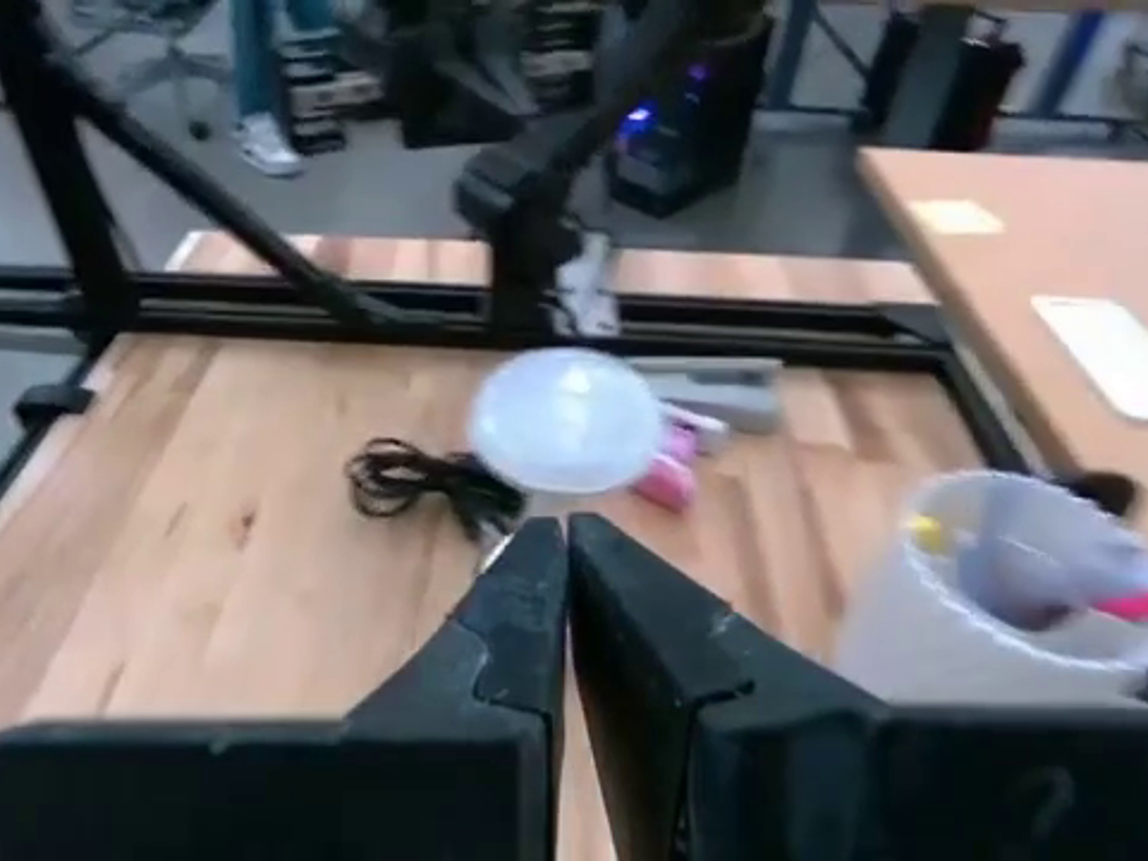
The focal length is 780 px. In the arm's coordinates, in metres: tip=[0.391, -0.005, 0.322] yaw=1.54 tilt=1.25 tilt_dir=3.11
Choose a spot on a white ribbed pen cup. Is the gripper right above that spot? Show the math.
White ribbed pen cup: at (929, 649)
Where the gripper would land: below the picture
Offset right in the picture ≈ 0.195 m
Offset up in the picture ≈ 0.141 m
Picture right, in the arm's axes = (cos(yaw), sin(yaw)) = (cos(1.54), sin(1.54)) = (0.031, 1.000)
Picture up, in the arm's axes = (-sin(yaw), cos(yaw)) = (-1.000, 0.031)
Move = offset right × picture right + offset up × picture up = 0.195 × (0.031, 1.000) + 0.141 × (-1.000, 0.031) = (-0.135, 0.199) m
New position = tip + move = (0.391, -0.005) + (-0.135, 0.199) = (0.256, 0.194) m
Length of the move = √((-0.135)² + 0.199²) = 0.240 m
Lined up (within 0.02 m)? 0.240 ≥ 0.02, so no
